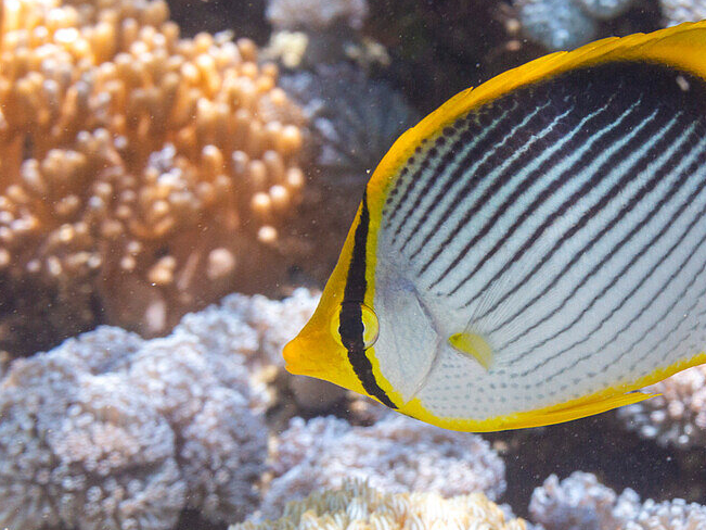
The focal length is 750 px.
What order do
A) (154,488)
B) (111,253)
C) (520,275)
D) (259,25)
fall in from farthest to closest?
(259,25) → (111,253) → (154,488) → (520,275)

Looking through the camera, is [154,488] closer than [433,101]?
Yes

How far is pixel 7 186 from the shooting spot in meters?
3.98

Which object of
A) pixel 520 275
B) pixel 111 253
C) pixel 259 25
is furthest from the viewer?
pixel 259 25

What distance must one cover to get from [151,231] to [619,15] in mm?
2673

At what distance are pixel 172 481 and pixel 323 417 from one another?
0.73 m

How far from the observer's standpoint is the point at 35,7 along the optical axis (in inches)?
172

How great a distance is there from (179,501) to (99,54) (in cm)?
267

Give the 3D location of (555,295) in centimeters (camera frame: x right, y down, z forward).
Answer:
(30, 5, 109)

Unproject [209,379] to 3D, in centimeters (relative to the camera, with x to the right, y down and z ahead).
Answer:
(-57, 46, 300)

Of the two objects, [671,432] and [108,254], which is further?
[108,254]

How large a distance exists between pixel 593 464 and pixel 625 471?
14 cm

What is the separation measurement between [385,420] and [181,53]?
2541mm

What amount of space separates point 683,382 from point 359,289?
7.14 feet

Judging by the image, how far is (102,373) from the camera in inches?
121

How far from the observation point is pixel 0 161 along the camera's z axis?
3984 mm

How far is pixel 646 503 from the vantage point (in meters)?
2.67

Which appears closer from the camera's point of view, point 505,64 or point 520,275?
point 520,275

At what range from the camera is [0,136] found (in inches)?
158

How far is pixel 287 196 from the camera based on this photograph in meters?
3.95

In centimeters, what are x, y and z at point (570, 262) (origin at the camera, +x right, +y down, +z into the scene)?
(32, 0, 109)

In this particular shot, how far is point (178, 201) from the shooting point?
380cm

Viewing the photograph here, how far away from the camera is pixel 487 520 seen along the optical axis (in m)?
2.29
